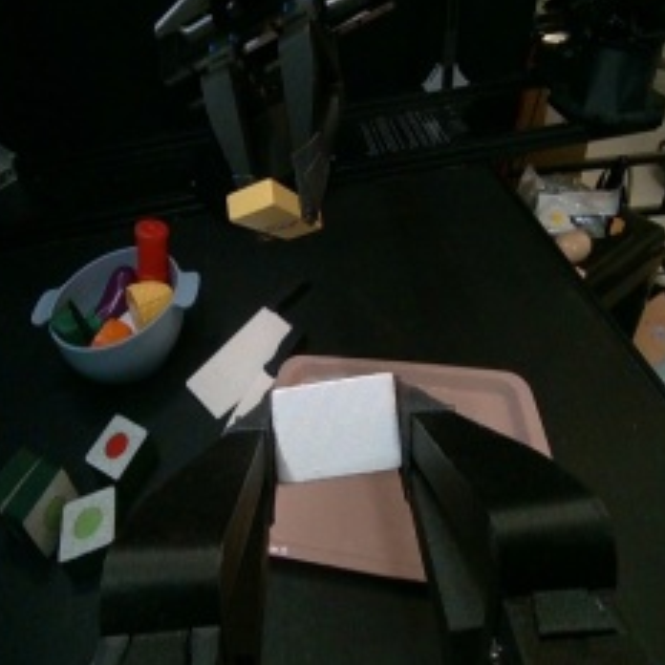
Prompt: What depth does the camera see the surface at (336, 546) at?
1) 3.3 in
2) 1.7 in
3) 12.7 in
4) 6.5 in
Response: 3)

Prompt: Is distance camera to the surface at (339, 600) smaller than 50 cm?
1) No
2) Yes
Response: 2)

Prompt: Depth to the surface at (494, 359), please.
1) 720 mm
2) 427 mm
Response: 2)

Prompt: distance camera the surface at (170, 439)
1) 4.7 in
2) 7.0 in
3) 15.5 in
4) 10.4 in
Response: 3)

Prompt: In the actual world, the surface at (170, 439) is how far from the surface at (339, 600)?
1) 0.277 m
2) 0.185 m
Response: 2)

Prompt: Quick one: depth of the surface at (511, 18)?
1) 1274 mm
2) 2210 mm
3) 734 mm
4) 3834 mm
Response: 3)

